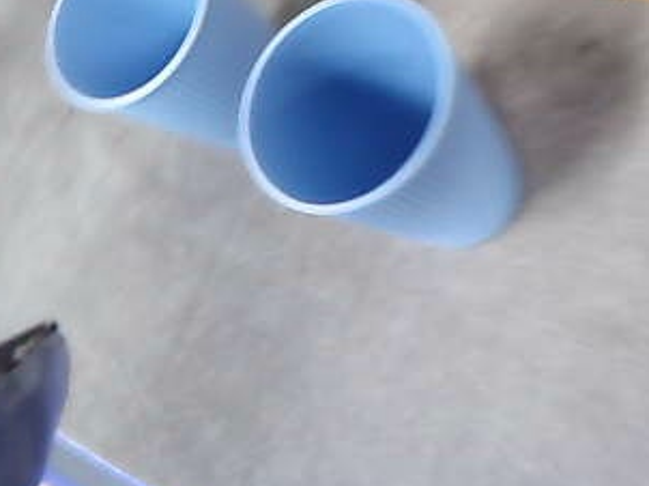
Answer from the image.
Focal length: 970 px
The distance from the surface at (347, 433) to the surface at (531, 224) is 12 cm.
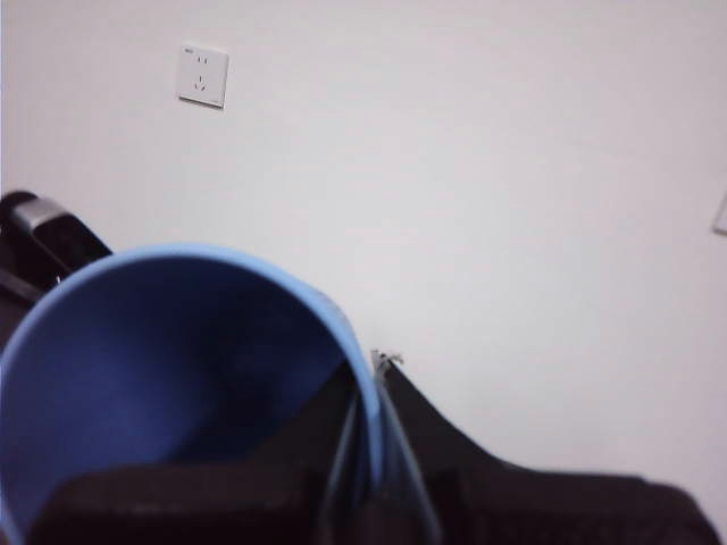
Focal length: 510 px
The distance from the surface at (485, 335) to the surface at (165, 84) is 70 cm.
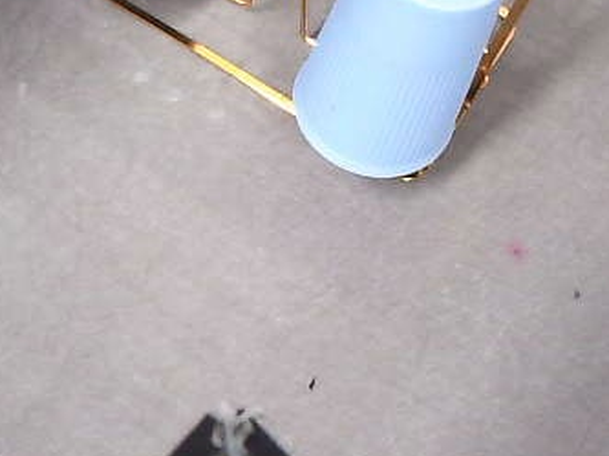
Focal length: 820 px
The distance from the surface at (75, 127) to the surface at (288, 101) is 12 cm.
